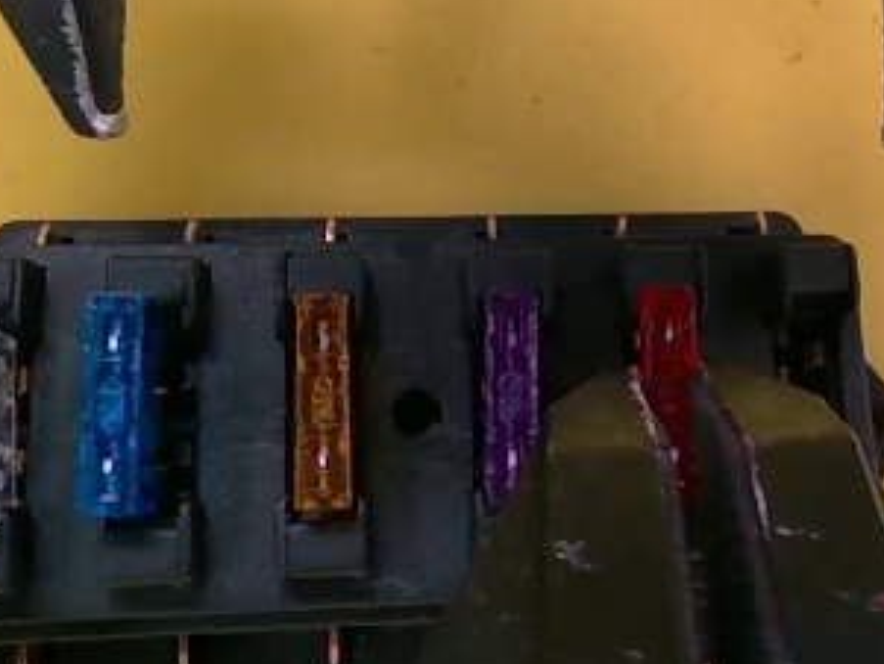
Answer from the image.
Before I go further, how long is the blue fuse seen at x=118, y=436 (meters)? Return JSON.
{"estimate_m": 0.020}

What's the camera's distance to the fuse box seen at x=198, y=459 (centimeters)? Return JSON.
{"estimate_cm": 10.7}

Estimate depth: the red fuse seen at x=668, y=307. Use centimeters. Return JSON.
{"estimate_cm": 11.3}

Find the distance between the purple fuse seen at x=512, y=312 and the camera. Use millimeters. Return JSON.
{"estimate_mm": 113}

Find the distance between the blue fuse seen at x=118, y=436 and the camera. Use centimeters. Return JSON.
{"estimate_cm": 10.1}

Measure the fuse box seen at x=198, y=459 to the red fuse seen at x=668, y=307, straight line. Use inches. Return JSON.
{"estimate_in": 1.8}

